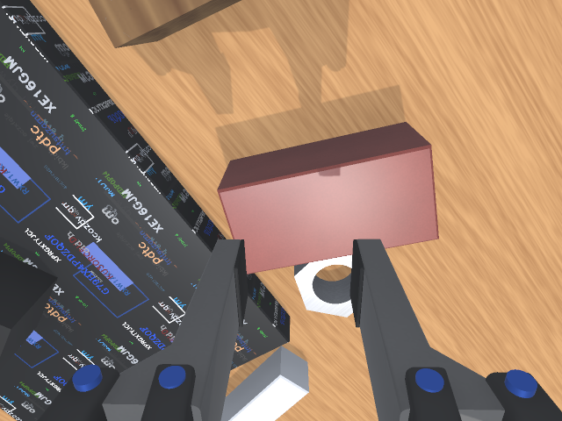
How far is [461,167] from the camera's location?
0.657ft

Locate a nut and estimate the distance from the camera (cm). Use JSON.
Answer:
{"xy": [324, 289], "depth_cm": 22.2}

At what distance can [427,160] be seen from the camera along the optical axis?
157 millimetres

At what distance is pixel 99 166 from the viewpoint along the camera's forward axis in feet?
0.594

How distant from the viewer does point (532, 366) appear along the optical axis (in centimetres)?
25.5

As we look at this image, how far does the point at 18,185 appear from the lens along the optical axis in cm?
18.6

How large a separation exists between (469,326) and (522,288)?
0.038 metres

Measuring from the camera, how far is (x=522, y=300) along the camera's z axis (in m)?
0.233

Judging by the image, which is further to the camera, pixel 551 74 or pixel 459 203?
pixel 459 203

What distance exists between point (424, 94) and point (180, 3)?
0.114 meters

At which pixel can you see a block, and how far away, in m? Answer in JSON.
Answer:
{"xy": [331, 196], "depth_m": 0.165}

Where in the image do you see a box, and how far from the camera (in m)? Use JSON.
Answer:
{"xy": [96, 224], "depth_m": 0.194}

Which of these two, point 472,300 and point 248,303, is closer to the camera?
point 248,303

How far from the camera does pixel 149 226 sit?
19.4 centimetres

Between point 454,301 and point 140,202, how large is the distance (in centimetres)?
18.2

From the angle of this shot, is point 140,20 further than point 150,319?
No

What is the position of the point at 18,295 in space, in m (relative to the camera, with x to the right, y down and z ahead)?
(-0.122, 0.039, 0.188)

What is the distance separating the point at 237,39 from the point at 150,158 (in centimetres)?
6.8

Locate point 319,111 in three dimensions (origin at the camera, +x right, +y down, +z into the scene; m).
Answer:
(0.018, -0.047, 0.190)

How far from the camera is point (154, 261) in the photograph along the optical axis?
202 mm
